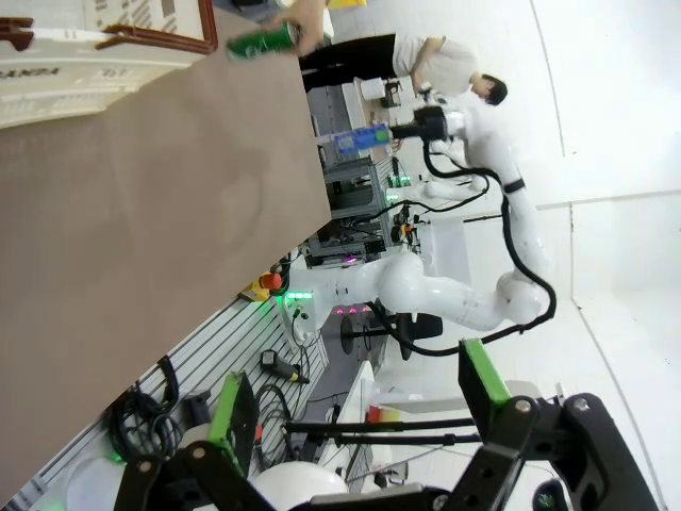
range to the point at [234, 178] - 72.7 cm
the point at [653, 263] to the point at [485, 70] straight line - 331.2 cm
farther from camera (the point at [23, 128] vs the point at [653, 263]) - the point at [653, 263]
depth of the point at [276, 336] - 104.9 cm
